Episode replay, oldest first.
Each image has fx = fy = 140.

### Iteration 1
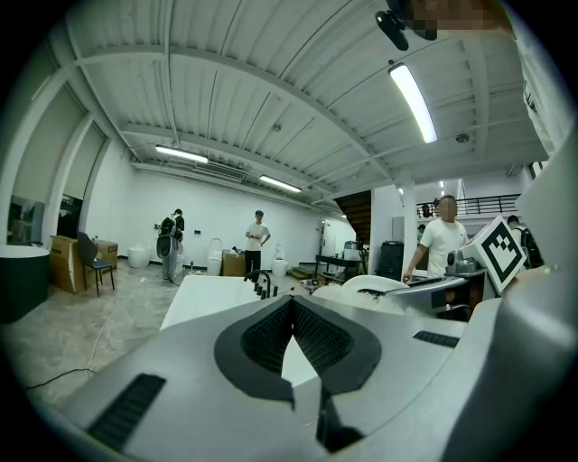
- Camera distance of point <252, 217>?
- 4.14 metres
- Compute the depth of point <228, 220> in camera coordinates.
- 3.77 metres

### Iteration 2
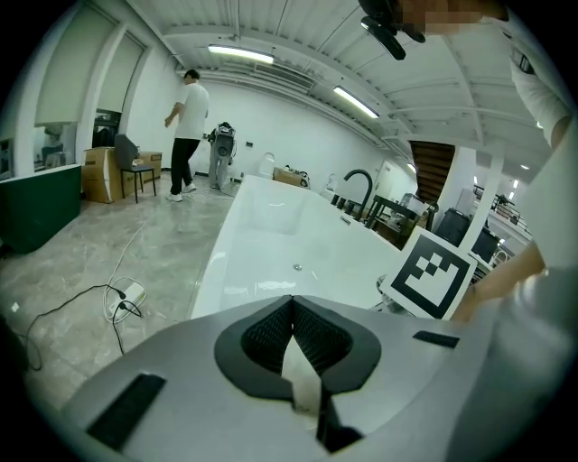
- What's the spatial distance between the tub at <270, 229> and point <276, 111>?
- 3.29 metres
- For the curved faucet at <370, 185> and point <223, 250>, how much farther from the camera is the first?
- 0.46 metres

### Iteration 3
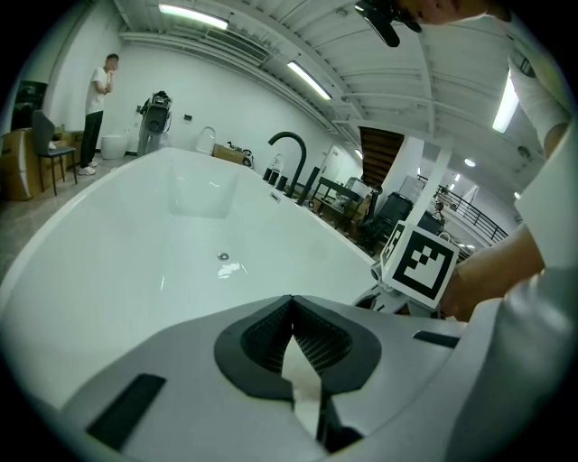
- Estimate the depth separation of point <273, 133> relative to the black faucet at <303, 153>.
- 2.59 metres
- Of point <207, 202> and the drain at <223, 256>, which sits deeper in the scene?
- point <207, 202>
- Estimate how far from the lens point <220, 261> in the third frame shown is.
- 0.71 metres
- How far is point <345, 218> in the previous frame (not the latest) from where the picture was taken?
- 0.84 metres
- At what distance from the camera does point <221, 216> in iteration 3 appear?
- 1.09 metres
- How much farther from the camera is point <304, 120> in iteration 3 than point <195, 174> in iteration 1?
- 0.47 metres
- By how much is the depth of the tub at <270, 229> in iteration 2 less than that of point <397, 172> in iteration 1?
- 1.03 metres
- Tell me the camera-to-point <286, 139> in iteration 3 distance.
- 3.48 metres
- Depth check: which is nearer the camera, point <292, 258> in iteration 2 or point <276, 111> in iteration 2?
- point <292, 258> in iteration 2
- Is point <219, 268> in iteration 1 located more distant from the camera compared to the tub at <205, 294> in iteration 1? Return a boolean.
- true
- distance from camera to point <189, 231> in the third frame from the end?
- 3.19 metres
